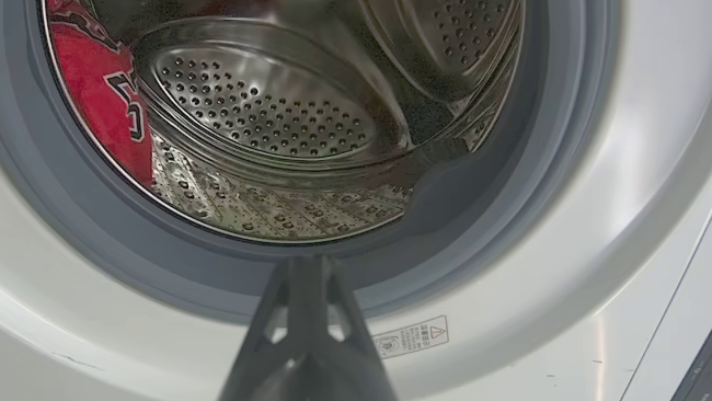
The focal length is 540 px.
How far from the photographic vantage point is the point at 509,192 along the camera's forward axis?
0.33 m

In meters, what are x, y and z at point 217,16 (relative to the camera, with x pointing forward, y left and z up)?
(0.655, 0.167, 0.220)

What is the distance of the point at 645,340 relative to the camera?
1.212 feet

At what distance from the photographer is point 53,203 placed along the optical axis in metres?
0.33

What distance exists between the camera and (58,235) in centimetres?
34.3

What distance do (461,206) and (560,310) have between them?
0.10 m

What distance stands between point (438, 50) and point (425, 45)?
1.6cm

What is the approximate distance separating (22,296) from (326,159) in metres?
0.45

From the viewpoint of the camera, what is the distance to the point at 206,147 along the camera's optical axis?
2.382ft

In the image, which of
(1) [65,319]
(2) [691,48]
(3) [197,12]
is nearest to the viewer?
(2) [691,48]

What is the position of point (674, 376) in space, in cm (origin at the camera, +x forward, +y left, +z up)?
(39.2, -22.7, -12.6)

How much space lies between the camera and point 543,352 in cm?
37.0

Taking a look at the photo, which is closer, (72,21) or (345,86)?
(72,21)

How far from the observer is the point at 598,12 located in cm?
27.7

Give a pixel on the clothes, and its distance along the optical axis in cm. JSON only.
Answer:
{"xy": [89, 81], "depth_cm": 40.8}

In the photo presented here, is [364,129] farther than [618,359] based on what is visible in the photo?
Yes

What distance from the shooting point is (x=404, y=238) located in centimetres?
38.5

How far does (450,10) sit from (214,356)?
1.479ft
